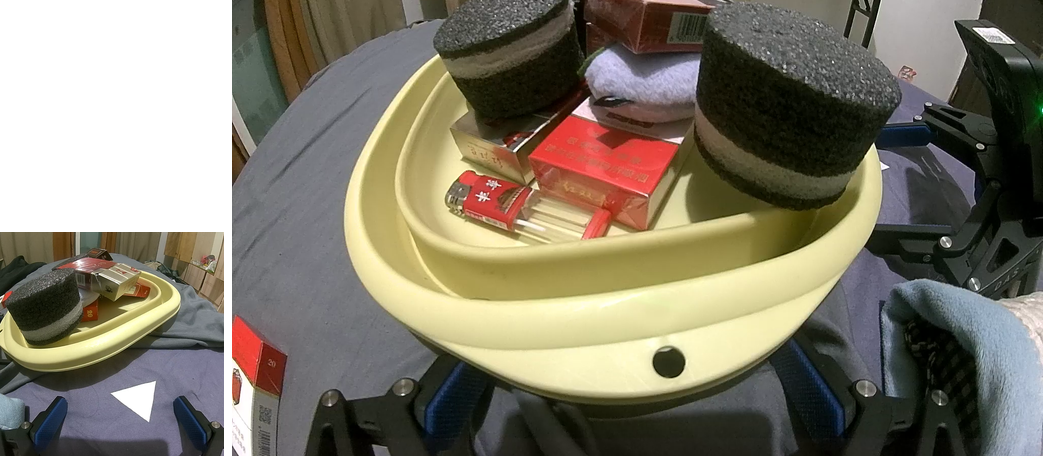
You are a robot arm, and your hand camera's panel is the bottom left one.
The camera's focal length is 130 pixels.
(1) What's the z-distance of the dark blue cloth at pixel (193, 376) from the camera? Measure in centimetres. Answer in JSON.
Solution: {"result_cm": 11.4}
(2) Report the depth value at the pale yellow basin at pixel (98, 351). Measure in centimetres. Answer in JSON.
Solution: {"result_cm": 8.6}
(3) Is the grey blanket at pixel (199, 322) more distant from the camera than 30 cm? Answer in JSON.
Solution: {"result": false}
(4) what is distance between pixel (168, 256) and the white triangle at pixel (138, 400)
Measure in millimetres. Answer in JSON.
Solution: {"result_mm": 1311}
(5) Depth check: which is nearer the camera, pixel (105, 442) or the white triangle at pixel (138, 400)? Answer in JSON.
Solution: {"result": "pixel (105, 442)"}
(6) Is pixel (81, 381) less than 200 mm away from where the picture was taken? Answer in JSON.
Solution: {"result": true}
